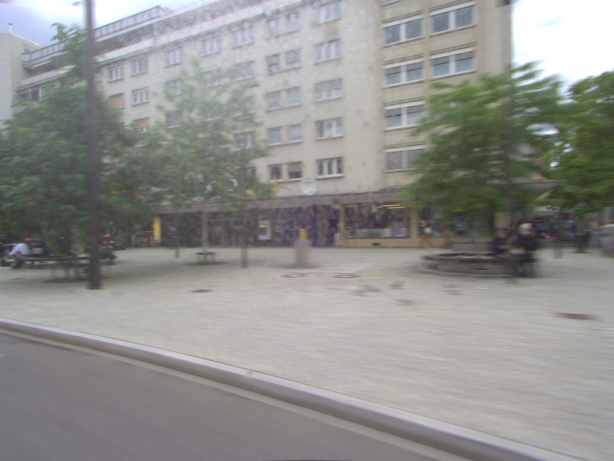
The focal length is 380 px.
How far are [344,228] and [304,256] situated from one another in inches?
489

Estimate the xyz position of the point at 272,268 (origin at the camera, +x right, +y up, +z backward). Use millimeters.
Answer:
(-1389, -1477, -15103)

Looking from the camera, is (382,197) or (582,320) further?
(382,197)

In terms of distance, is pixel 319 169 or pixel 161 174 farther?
pixel 319 169

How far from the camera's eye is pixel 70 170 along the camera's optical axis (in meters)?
11.4

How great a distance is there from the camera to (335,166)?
2800 cm

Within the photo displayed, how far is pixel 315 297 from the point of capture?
870cm

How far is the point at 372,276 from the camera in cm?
1181

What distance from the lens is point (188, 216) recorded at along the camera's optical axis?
38798mm

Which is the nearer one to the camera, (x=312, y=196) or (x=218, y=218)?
(x=312, y=196)

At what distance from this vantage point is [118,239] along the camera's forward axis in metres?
31.4

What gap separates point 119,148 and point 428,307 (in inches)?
407

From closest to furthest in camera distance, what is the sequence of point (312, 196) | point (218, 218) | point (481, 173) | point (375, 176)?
point (481, 173) → point (375, 176) → point (312, 196) → point (218, 218)

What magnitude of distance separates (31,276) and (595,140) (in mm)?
31754

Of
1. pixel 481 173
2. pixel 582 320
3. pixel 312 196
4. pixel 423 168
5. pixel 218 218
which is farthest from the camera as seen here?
pixel 218 218

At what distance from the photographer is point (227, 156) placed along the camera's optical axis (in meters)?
16.3

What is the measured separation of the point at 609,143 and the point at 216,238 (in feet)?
96.5

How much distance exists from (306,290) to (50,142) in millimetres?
8417

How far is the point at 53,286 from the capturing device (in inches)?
436

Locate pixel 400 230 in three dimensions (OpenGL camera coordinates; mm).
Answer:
(6432, -26, -26093)

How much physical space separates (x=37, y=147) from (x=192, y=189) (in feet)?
18.2

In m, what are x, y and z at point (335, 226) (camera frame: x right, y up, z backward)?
(2.56, 0.29, -33.32)

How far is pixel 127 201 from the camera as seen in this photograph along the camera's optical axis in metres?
12.1
